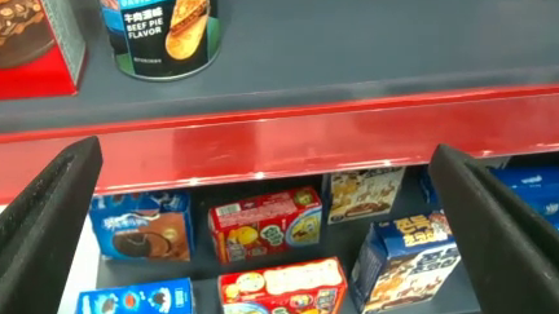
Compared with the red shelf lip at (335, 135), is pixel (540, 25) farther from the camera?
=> yes
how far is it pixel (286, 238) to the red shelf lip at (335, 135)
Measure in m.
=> 0.385 metres
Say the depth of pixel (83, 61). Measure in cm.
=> 24.9 centimetres
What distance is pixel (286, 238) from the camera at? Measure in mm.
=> 606 millimetres
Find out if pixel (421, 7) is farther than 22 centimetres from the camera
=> yes
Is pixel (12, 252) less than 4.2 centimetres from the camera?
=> no
